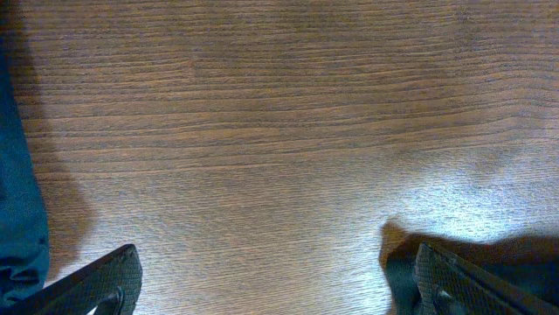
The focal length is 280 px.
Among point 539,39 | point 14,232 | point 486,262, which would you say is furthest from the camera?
point 486,262

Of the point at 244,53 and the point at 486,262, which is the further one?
the point at 486,262

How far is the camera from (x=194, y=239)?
6.92 inches

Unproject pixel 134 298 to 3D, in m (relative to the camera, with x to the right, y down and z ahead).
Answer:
(-0.047, 0.045, 0.091)

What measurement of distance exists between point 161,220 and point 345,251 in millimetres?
119

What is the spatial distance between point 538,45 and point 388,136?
0.343ft

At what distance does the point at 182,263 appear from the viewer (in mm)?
179

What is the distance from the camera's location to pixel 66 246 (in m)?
0.169

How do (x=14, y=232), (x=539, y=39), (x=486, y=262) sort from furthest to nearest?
(x=486, y=262) → (x=539, y=39) → (x=14, y=232)

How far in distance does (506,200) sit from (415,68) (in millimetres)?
115

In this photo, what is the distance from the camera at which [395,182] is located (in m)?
0.181

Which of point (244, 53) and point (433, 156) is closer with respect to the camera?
point (244, 53)

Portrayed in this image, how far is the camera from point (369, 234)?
188 mm

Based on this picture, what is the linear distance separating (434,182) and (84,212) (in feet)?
0.711

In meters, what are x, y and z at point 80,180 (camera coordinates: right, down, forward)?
(-0.114, 0.013, 0.160)

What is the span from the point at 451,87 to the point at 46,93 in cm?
22.8

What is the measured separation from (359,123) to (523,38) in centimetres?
11.0

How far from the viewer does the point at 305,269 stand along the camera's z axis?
0.619ft

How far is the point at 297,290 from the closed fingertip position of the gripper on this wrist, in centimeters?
11.3

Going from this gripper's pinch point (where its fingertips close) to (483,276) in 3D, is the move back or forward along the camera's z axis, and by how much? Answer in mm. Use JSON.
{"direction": "back", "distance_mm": 27}

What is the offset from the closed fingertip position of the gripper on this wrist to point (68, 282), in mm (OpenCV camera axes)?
(-50, -4, -27)

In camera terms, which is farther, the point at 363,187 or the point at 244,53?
the point at 363,187

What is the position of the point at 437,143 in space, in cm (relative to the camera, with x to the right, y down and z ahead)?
(9.9, -0.9, 17.7)

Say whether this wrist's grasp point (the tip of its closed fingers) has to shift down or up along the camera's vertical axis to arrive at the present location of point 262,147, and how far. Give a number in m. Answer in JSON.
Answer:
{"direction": "up", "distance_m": 0.040}

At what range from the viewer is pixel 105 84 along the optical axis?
15.0 centimetres

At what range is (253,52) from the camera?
154mm

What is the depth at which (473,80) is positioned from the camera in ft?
0.558
